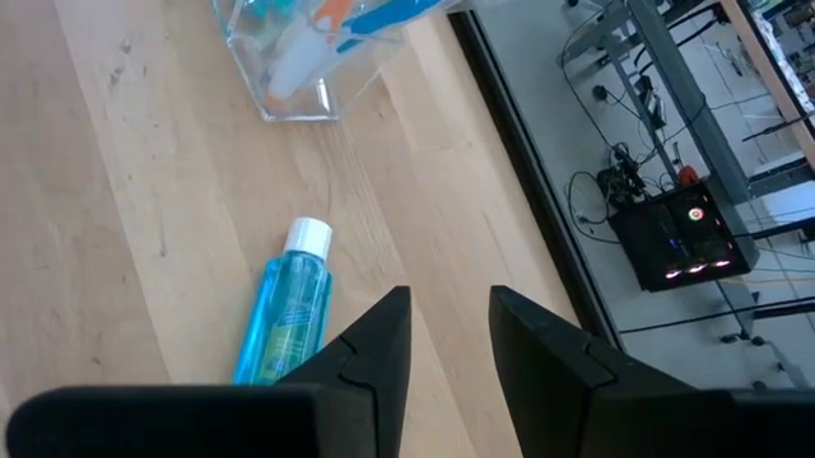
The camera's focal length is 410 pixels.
L/R of the blue bottle w.r.t. gripper	left
the blue bottle along-axis offset from fingertips (inches)	2.7
the blue bottle height off gripper centerline, wrist view (inches; use signs: + is down)	2.0
